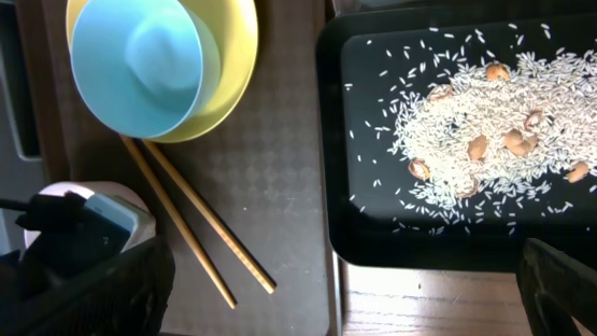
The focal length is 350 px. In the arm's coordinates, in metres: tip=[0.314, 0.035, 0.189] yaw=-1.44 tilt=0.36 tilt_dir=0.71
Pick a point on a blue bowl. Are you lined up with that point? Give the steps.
Blue bowl: pixel (144, 49)
Where the gripper would land: (390, 151)
Error right in the picture ≈ -0.222 m
Error up in the picture ≈ 0.088 m
Picture right, in the arm's axes = (cos(yaw), sin(yaw)) = (cos(-1.44), sin(-1.44)) = (0.130, -0.991)
Picture up, in the arm's axes = (-sin(yaw), cos(yaw)) = (0.991, 0.130)
Move = error right × picture right + error up × picture up = -0.222 × (0.130, -0.991) + 0.088 × (0.991, 0.130) = (0.058, 0.231) m
Target = tip + move = (0.314, 0.035) + (0.058, 0.231) = (0.372, 0.266) m
Length of the move = √(0.058² + 0.231²) = 0.238 m
Lined up (within 0.02 m)? 0.238 ≥ 0.02, so no
